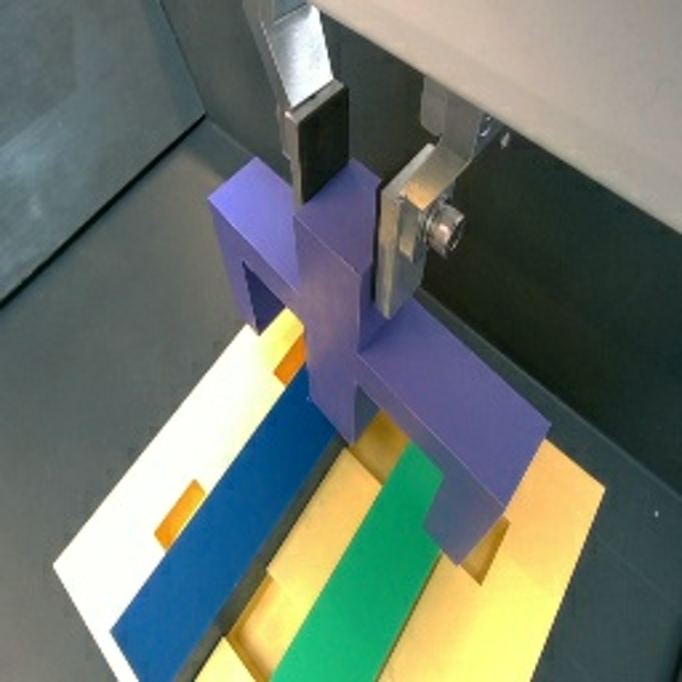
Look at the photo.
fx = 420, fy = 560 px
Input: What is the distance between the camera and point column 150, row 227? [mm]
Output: ~412 mm
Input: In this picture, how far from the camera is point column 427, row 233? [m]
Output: ~0.118 m
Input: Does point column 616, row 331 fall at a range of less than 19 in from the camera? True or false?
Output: True
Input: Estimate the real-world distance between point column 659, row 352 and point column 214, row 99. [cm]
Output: ~43.1 cm
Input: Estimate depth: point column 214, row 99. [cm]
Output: ~44.6 cm
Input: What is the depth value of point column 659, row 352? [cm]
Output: ~25.3 cm
